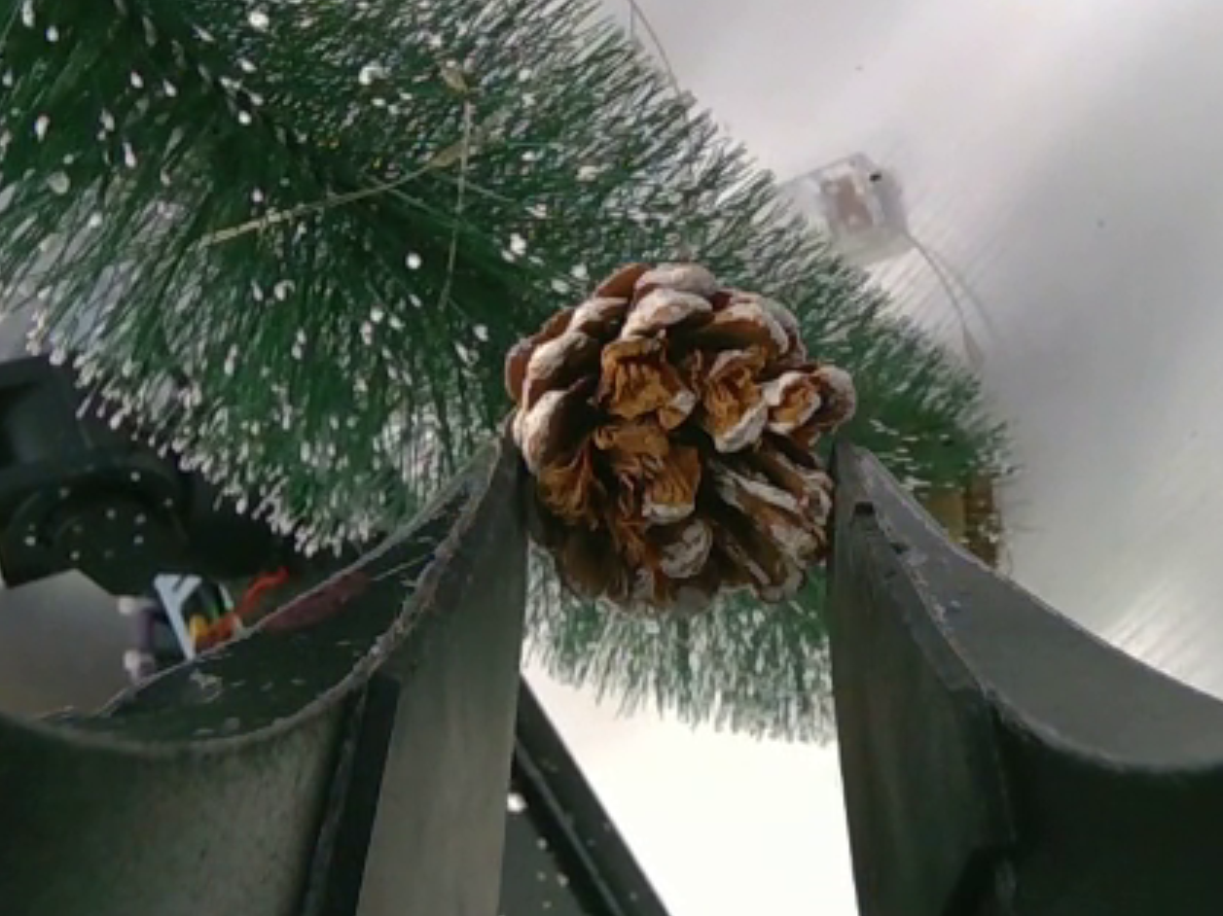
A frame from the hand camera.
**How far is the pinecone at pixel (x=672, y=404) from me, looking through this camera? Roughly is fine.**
13 cm

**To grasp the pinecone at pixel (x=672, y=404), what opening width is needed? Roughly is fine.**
3 cm

